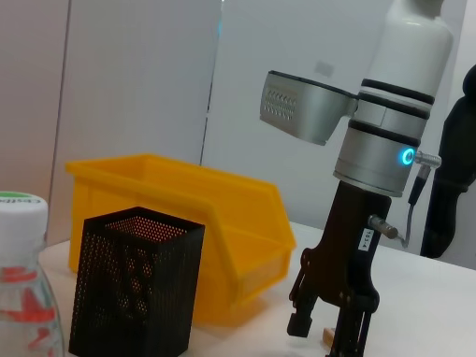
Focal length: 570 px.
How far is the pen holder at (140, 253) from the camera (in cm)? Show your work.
Real span ≈ 9.6 cm
Edge pixels: (78, 278), (195, 293)
Span in pixels = √((195 - 78)² + (293 - 278)²) = 118 px
Depth = focal length × real span / span in pixels = 570 × 9.6 / 118 = 46.4 cm
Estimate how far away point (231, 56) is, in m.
1.007
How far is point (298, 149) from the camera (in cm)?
98.7
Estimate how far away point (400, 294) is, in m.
0.695
